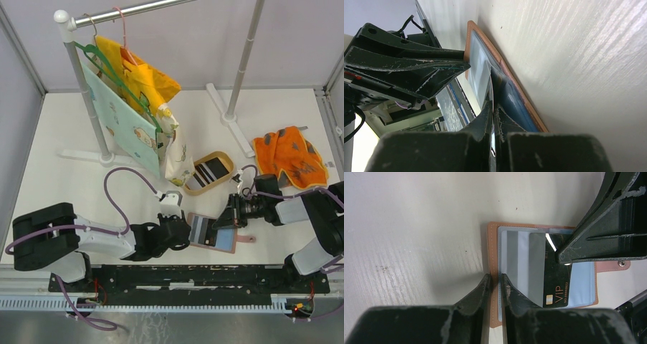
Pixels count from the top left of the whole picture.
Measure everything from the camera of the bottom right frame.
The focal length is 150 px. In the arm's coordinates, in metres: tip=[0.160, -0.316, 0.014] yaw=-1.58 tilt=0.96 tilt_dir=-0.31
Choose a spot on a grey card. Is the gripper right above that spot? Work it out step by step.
Grey card: at (537, 269)
Where the gripper would land: (495, 277)
Gap right in the picture ≈ 0.045 m
Gap up in the picture ≈ 0.007 m
Picture right, in the arm's axes = (cos(yaw), sin(yaw)) = (cos(-1.58), sin(-1.58)) = (-0.009, -1.000)
Picture up, in the arm's axes = (-sin(yaw), cos(yaw)) = (1.000, -0.009)
Move = gap right * picture right + gap up * picture up = 0.045 * (-0.009, -1.000) + 0.007 * (1.000, -0.009) = (0.007, -0.045) m
Goal = tip + move = (0.160, -0.316) + (0.007, -0.045) = (0.167, -0.361) m
Distance to move = sqrt(0.007^2 + (-0.045)^2) = 0.046 m
Lined up (within 0.02 m)? 0.046 >= 0.02, so no
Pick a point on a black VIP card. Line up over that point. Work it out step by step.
Black VIP card: at (558, 287)
Where the gripper would land: (495, 277)
Gap right in the picture ≈ 0.073 m
Gap up in the picture ≈ -0.014 m
Picture right, in the arm's axes = (cos(yaw), sin(yaw)) = (cos(-1.58), sin(-1.58)) = (-0.009, -1.000)
Picture up, in the arm's axes = (-sin(yaw), cos(yaw)) = (1.000, -0.009)
Move = gap right * picture right + gap up * picture up = 0.073 * (-0.009, -1.000) + (-0.014) * (1.000, -0.009) = (-0.015, -0.073) m
Goal = tip + move = (0.160, -0.316) + (-0.015, -0.073) = (0.145, -0.389) m
Distance to move = sqrt((-0.015)^2 + (-0.073)^2) = 0.075 m
Already lined up (within 0.02 m)? 0.075 >= 0.02, so no
